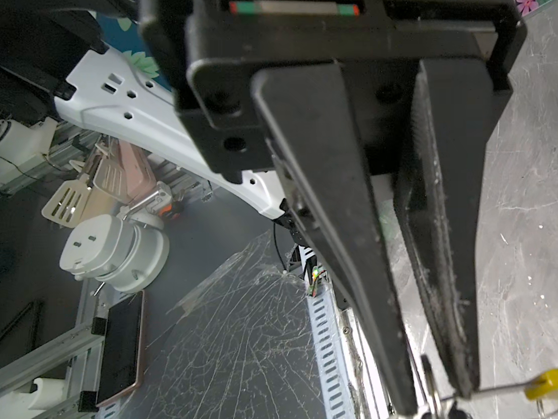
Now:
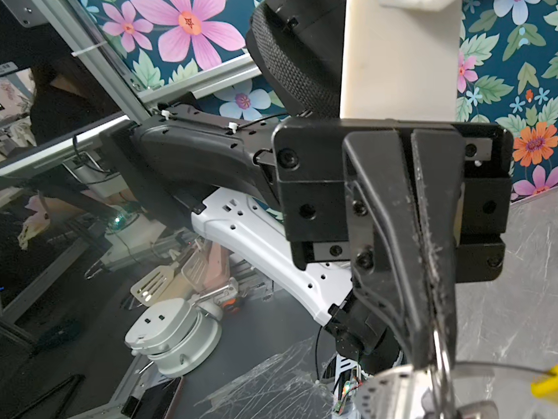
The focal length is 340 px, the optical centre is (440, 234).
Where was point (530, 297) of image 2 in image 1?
hidden
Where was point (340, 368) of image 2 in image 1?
[305, 255]
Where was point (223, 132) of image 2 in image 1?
moved
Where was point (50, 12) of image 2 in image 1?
out of view
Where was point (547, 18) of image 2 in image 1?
out of view
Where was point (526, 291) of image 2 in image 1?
hidden
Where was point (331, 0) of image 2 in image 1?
moved
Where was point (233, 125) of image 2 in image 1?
moved
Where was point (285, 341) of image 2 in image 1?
[241, 238]
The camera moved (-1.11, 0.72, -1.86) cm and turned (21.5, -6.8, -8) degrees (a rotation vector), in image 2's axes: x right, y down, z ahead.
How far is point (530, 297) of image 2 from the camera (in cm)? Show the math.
Match in image 1: hidden, so can't triangulate
Depth by eye ~ 54.1 cm
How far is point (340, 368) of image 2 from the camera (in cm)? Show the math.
Match in image 1: (305, 255)
Lens distortion: small, but non-square pixels can throw off triangulation
Depth by eye ~ 53.2 cm
